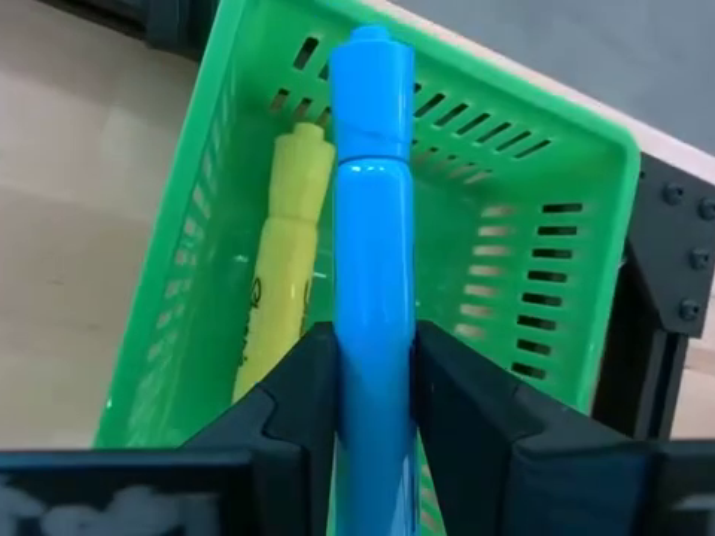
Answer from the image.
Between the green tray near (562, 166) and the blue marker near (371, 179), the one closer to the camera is the blue marker.
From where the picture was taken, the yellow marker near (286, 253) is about 14.1 centimeters away.
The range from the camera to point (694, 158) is 22.5 centimeters.
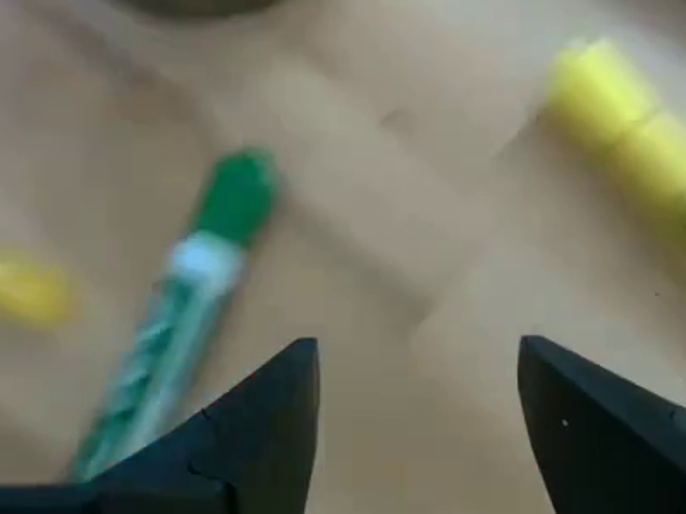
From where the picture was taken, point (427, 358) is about 15.0 centimeters away.
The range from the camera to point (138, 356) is 14.1 centimeters.
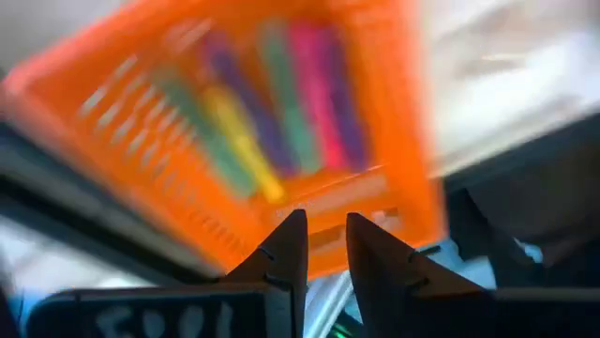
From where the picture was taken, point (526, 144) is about 19.2 centimeters away.
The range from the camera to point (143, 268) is 21.5 centimeters.
